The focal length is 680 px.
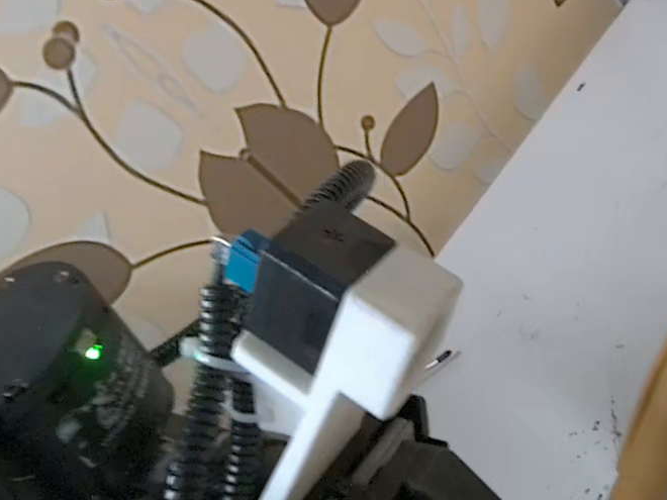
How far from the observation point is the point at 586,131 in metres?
0.68

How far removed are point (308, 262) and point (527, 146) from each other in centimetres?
63.4

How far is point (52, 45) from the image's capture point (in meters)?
0.66

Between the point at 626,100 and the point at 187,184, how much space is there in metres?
0.46

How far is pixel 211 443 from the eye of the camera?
195mm

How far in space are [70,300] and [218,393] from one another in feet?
0.19

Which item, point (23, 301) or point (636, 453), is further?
point (23, 301)

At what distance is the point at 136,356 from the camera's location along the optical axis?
230 millimetres

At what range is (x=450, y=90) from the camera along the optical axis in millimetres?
798

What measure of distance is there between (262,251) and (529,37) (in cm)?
74.0

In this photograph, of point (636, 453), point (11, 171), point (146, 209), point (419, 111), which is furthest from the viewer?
point (419, 111)

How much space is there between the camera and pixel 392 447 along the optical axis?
23.3 cm

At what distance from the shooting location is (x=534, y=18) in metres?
0.81

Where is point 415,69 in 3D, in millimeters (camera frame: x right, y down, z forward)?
(102, -198, 777)

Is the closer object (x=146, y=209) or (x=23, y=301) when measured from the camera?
(x=23, y=301)

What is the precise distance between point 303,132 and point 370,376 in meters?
0.61

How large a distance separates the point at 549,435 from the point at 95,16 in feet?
1.77

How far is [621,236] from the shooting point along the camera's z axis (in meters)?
0.56

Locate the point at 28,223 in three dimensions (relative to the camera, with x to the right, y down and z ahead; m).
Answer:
(-0.287, -0.025, 0.692)

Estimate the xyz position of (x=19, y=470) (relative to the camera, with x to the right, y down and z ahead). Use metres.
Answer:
(-0.091, 0.060, 0.215)

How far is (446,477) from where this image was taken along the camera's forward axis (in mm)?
210

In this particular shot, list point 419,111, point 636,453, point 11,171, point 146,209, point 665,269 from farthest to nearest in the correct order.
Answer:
point 419,111, point 146,209, point 11,171, point 665,269, point 636,453

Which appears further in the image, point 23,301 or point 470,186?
point 470,186
